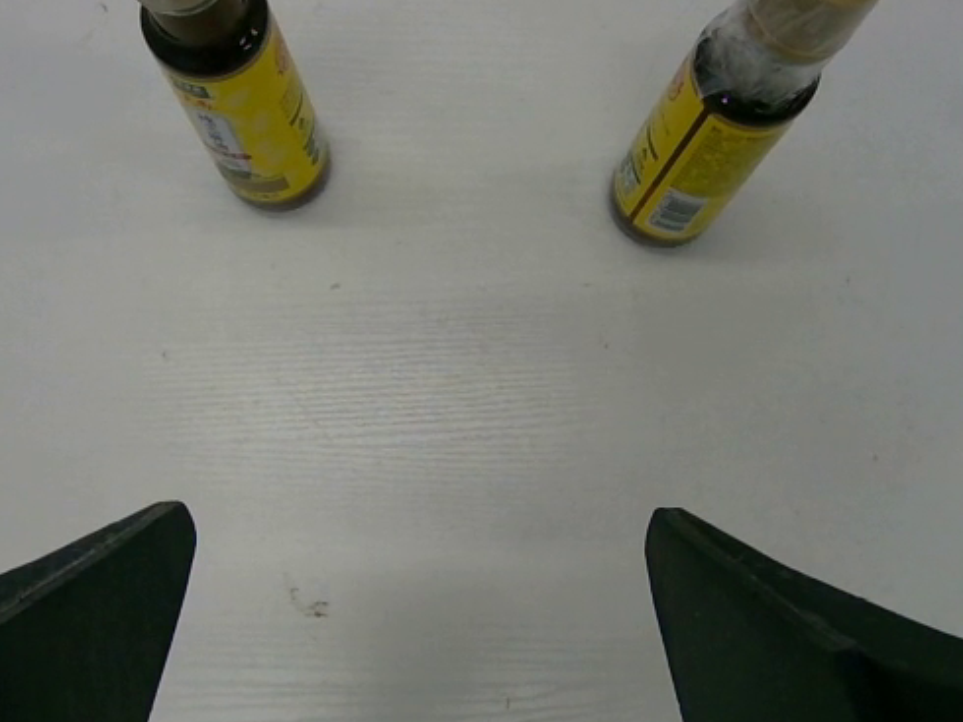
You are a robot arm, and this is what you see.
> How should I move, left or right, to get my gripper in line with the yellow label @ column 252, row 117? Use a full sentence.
The side of the gripper that the yellow label @ column 252, row 117 is on is the left.
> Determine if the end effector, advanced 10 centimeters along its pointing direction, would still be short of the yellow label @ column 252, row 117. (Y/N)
Y
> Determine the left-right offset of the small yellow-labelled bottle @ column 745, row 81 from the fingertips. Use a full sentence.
Measured left/right from the fingertips, the small yellow-labelled bottle @ column 745, row 81 sits 8.4 centimeters to the right.
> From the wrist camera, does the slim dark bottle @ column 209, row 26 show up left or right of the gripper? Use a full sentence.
To bring the tool in line with the slim dark bottle @ column 209, row 26, nudge it left.
